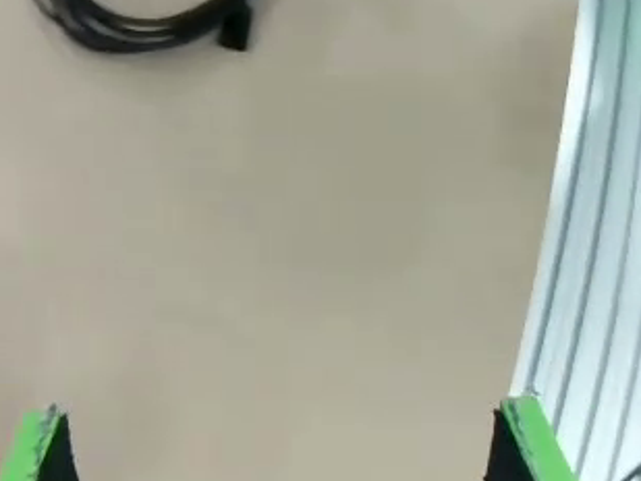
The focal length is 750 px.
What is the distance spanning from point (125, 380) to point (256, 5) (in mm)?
254

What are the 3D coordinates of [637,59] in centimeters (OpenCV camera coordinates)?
(31.6, -17.7, 68.4)

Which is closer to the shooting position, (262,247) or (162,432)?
(162,432)

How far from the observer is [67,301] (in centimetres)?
40.6

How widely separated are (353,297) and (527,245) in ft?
0.38

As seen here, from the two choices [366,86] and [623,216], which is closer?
[366,86]

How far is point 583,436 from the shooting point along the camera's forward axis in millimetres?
570

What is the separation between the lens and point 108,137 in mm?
438

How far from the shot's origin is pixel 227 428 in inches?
15.64

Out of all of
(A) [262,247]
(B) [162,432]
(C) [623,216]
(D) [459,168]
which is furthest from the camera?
(C) [623,216]

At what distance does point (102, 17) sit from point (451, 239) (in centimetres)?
25.6

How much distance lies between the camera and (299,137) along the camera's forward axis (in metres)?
0.45

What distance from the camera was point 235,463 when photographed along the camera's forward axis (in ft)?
1.29

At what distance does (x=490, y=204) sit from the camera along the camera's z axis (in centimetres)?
45.6

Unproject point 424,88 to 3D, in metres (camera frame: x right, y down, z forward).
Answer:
(0.067, -0.098, 0.475)

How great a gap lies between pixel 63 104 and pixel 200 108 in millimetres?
86

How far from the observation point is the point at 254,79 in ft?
1.51

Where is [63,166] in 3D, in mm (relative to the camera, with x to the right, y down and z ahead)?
(-153, -43, 429)

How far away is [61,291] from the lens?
16.03 inches

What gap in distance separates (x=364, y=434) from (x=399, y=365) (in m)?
0.04

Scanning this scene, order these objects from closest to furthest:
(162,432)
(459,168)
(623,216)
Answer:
(162,432), (459,168), (623,216)

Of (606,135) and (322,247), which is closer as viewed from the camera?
(322,247)

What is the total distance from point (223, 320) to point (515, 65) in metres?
0.26
